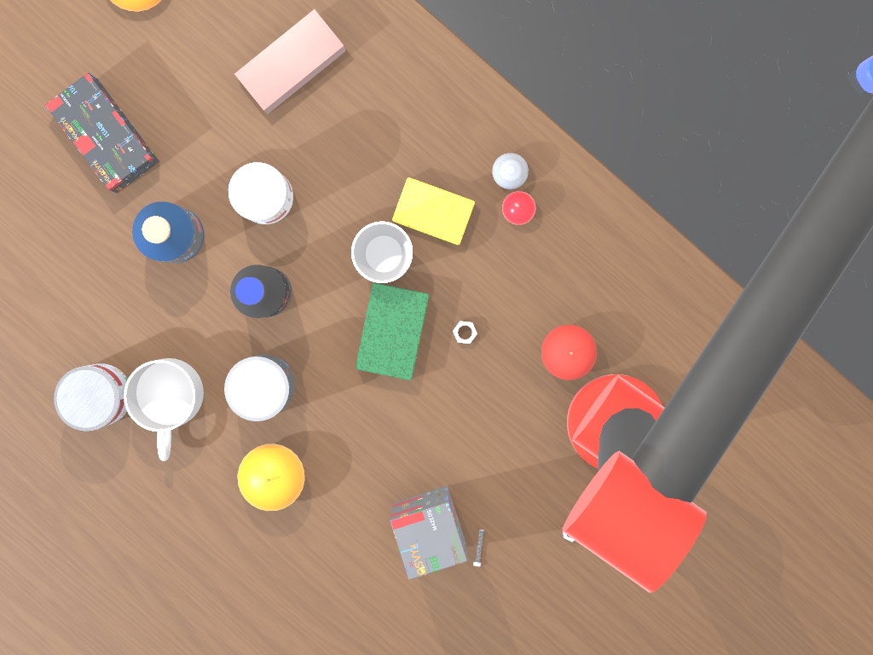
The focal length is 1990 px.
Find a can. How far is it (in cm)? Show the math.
Pixel: (90, 397)
Endpoints: (55, 402), (122, 393)
Size in pixels = sqrt((122 - 55)**2 + (402 - 393)**2) = 68 px
Actual size ~ 7.7 cm
Distance from the camera = focal length * actual size / size in pixels = 1990 * 7.7 / 68 = 225.3 cm
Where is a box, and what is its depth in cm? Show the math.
Pixel: (428, 532)
Endpoints: (397, 542), (459, 522)
Size in pixels = sqrt((459 - 397)**2 + (542 - 522)**2) = 65 px
Actual size ~ 7.1 cm
Distance from the camera = focal length * actual size / size in pixels = 1990 * 7.1 / 65 = 217.4 cm
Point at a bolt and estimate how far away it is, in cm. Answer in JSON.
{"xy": [478, 549], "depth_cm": 237.8}
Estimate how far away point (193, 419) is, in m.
2.383
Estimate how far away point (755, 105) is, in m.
3.131
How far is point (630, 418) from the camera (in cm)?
209.7
